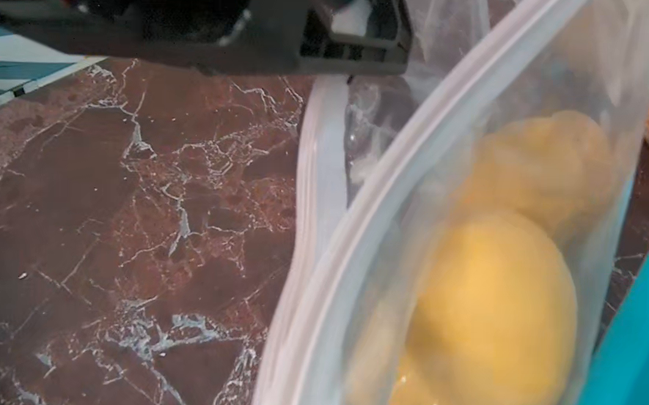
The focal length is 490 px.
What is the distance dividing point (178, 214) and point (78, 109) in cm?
13.9

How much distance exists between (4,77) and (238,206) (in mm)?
309

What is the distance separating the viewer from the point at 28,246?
353 mm

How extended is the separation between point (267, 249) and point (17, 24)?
0.695 ft

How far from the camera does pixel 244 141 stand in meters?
0.366

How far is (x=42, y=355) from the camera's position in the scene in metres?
0.306

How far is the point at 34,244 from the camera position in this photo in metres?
0.353

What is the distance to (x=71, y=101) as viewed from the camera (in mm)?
427

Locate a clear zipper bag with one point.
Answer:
(504,118)

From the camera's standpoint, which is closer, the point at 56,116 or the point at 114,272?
the point at 114,272

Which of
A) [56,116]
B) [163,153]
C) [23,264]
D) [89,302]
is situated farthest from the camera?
[56,116]

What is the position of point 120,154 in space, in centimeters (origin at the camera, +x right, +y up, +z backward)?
(-13.4, 3.1, -38.4)

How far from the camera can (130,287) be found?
1.045 ft

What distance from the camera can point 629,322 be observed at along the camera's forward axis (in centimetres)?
13.4

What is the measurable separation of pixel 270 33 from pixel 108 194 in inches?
11.90

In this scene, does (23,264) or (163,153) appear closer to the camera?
(23,264)

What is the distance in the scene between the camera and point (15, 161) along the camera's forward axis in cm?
40.1

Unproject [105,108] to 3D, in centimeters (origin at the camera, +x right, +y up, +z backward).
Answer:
(-15.5, 6.5, -41.5)
